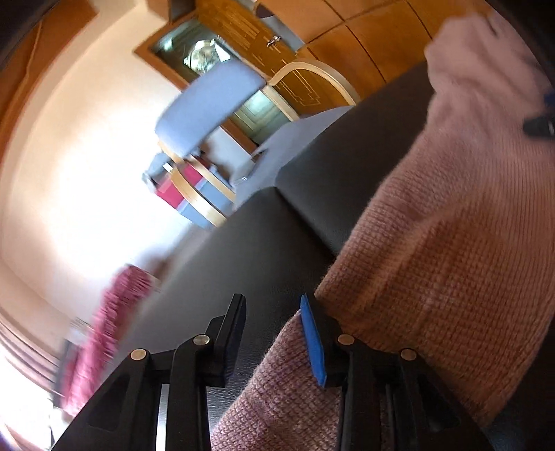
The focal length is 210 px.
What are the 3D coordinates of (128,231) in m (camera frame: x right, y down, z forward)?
(-1.762, -0.135, 2.159)

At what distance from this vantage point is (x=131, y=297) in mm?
1412

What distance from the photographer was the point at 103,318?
41.71 inches

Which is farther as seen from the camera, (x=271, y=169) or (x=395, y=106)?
(x=271, y=169)

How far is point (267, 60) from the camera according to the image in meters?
1.653

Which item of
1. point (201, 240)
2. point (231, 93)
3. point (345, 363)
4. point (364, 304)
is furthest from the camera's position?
point (201, 240)

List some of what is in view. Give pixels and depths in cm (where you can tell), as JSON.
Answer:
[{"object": "black sofa", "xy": [263, 250], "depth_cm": 20.4}, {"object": "crimson ruffled bedspread", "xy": [104, 333], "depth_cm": 94.5}, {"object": "pale plaster wall", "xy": [69, 167]}]

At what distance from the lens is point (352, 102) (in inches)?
18.12

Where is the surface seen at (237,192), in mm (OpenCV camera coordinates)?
(-107, -153, 622)

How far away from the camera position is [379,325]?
0.089 meters

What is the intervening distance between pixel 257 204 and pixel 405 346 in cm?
23.9

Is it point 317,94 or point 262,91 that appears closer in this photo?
point 262,91

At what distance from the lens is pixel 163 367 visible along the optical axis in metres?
0.064

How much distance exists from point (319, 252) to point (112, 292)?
6.136 ft

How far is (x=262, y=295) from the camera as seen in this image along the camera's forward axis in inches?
6.68

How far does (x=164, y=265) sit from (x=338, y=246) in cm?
278.6

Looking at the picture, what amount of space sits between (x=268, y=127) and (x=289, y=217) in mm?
3244

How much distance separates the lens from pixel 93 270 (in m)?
2.130
